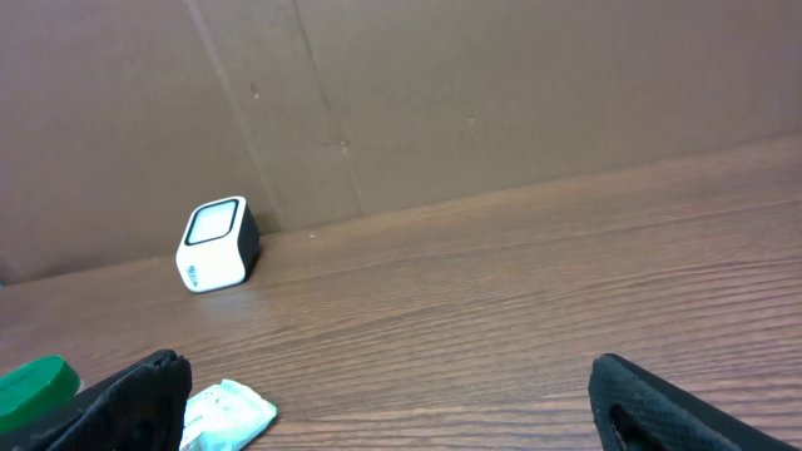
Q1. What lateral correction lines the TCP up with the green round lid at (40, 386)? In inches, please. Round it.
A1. Left by 11 in.

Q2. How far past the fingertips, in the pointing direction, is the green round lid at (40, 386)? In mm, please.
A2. 157 mm.

